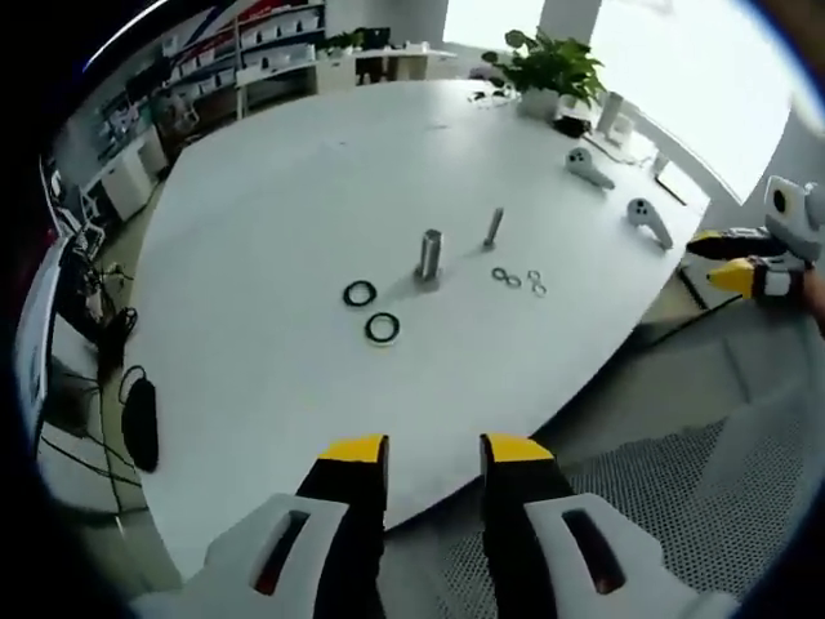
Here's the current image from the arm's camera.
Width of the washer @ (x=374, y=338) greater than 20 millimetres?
yes

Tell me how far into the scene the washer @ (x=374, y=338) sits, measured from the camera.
~10.3 inches

